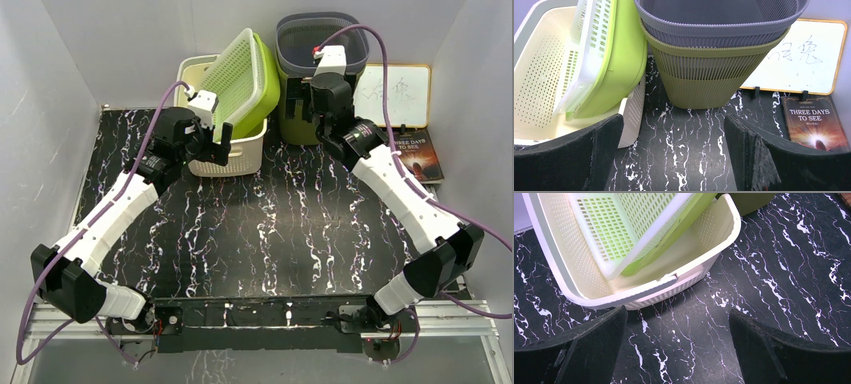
Relative to the TCP, is the olive bin seen at 704,89 off to the right? Write 1 for yes and 0 for no. 1
Would the olive bin seen at 704,89 remain out ahead of the end effector after it moves 30 cm forward? Write 1 for yes and 0 for no. 0
